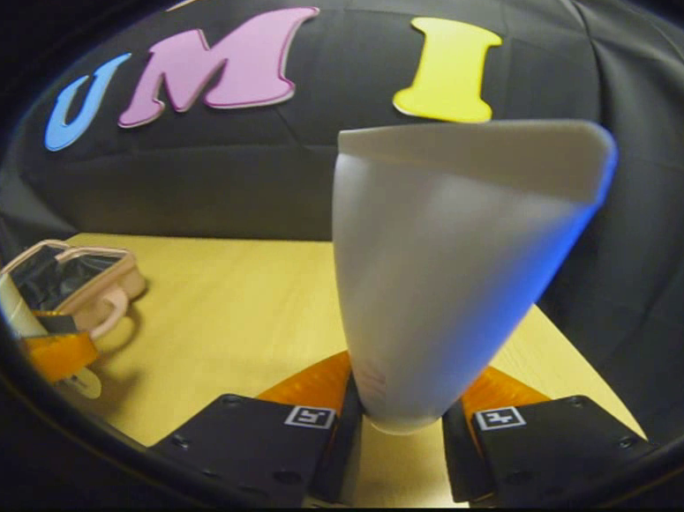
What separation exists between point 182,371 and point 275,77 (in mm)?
463

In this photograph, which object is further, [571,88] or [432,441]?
[571,88]

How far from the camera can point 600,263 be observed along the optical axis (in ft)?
1.414

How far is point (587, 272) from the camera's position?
46.7 centimetres

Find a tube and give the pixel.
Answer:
[444,274]

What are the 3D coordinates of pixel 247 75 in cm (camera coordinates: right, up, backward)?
(-17.5, 32.4, -34.4)

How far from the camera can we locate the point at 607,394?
0.140 meters

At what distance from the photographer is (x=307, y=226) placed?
20.20 inches

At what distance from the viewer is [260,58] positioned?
13.00 inches

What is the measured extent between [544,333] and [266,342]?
0.315 metres

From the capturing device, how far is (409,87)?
0.356 metres

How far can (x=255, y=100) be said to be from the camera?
37.0 centimetres

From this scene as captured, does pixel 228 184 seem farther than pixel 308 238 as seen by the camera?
No

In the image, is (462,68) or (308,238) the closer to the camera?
(462,68)

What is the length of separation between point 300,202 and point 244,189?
0.108m

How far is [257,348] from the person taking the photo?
264 millimetres

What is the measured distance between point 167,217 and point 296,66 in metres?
0.412

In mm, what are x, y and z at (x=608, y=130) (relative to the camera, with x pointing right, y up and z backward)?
(565, 320, -334)
